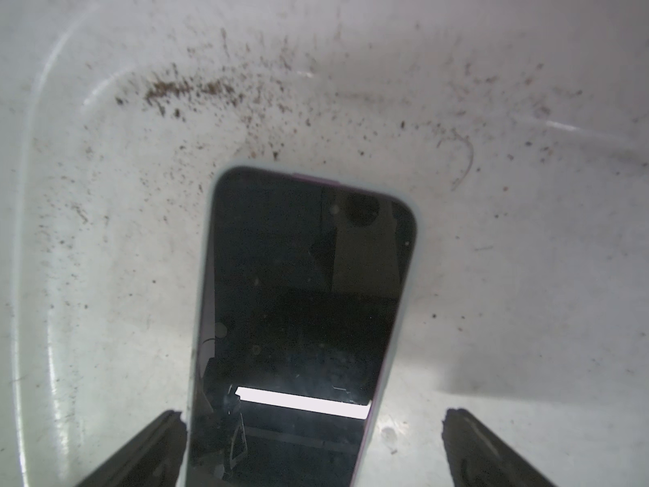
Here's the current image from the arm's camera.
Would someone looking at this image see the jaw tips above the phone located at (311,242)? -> no
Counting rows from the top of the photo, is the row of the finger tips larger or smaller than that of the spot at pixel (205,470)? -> smaller
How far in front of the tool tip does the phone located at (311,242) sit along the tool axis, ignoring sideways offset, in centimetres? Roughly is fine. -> about 3 centimetres
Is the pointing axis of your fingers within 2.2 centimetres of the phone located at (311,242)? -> no
